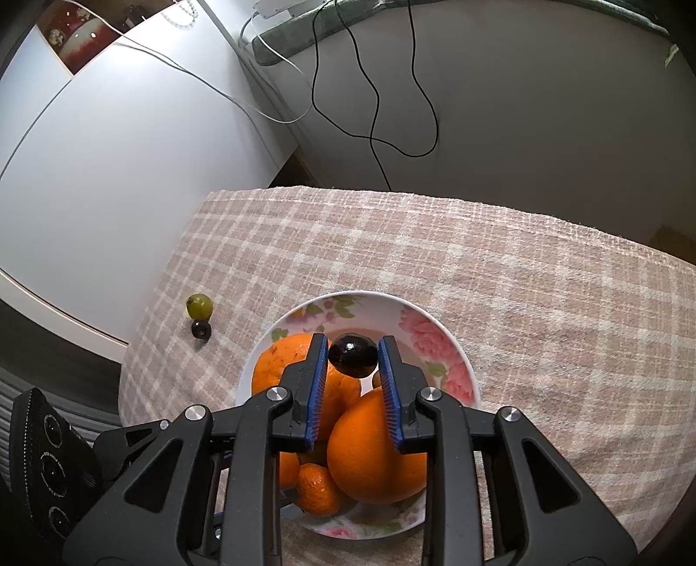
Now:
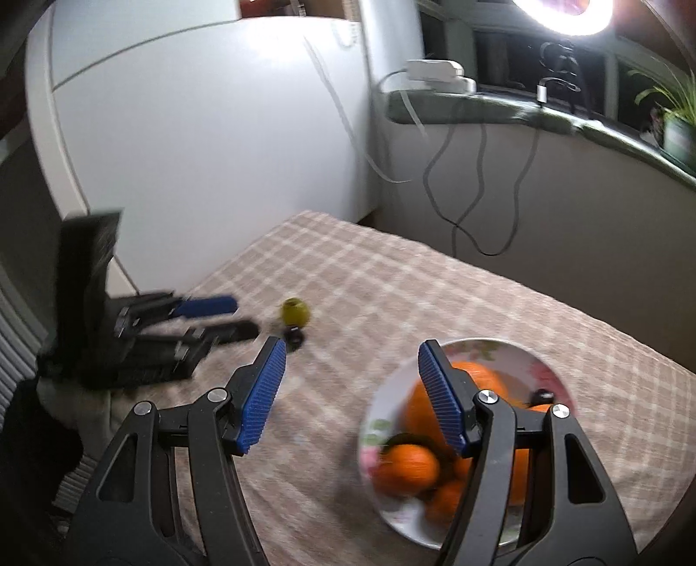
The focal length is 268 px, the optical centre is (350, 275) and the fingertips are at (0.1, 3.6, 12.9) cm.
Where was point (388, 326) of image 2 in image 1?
[268, 294]
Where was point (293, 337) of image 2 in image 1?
[199, 331]
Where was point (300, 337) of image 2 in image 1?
[205, 328]
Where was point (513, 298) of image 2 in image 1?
[403, 216]
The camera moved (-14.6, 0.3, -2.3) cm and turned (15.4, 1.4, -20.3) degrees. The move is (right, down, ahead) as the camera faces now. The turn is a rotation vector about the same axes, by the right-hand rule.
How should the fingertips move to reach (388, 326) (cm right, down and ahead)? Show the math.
Same point in image 1: (268, 294)
Lens distortion: small
With the camera's turn undone = (268, 294) rotated by (-15.4, -1.4, 20.3) degrees = (243, 335)
Disparity in x = 243 - 388 = -145 px
Pixels from centre = 243 - 350 = -107 px
Depth = (focal length * move right - pixels from centre * move ahead) / disparity = (268 * (-14.6) - (-107) * (-2.3)) / (-145) = (-3912.8 - 246.1) / (-145) = -4158.9 / (-145) = 28.7 cm
Right of the camera: about 4.2 cm
Down from the camera: about 5.6 cm
Offset = (right, down, depth) - fingertips = (4.2, 5.6, 28.7) - (0.1, 3.6, 12.9) = (4.1, 2.0, 15.8) cm
Between the fingers? no
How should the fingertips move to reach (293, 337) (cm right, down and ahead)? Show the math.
Same point in image 1: (199, 331)
Lens distortion: too large to triangulate
Depth by eye: about 26.6 cm
Right of the camera: about -5.8 cm
Down from the camera: about 6.4 cm
Offset = (right, down, depth) - fingertips = (-5.8, 6.4, 26.6) - (0.1, 3.6, 12.9) = (-5.9, 2.8, 13.7) cm
Between the fingers? no
